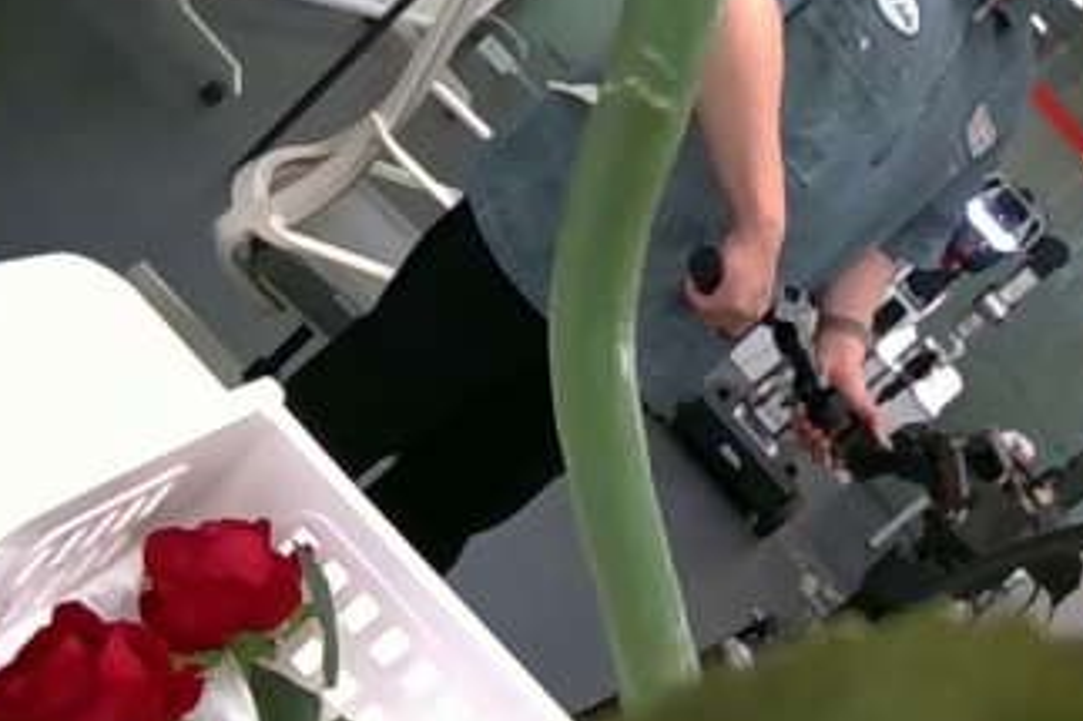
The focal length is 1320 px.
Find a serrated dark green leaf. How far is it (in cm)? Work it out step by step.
Position in the image: (286, 712)
Edges: (259, 718), (316, 699)
Apparent size = √((316 − 259)² + (718 − 699)²) = 60 px
True size ≈ 2.9 cm
Distance = focal length × true size ÷ apparent size = 1320 × 2.9 ÷ 60 = 63.8 cm
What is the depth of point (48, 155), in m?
2.484
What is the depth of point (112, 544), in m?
0.657
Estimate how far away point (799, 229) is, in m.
1.431
